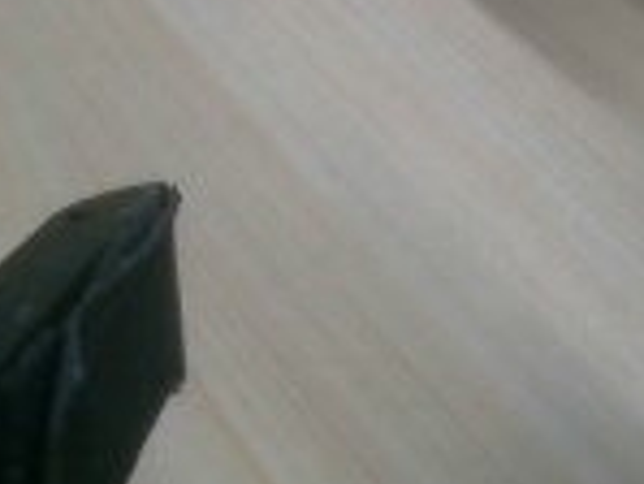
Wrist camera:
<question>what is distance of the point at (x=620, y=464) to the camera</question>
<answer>The point at (x=620, y=464) is at a depth of 141 millimeters.</answer>
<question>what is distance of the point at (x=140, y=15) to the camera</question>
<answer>The point at (x=140, y=15) is at a depth of 189 millimeters.</answer>
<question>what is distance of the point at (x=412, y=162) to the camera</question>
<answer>The point at (x=412, y=162) is at a depth of 166 millimeters.</answer>
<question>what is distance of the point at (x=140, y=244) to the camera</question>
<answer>The point at (x=140, y=244) is at a depth of 90 millimeters.</answer>
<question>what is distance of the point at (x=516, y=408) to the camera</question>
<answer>The point at (x=516, y=408) is at a depth of 147 millimeters.</answer>
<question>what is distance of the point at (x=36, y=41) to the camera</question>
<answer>The point at (x=36, y=41) is at a depth of 190 millimeters.</answer>
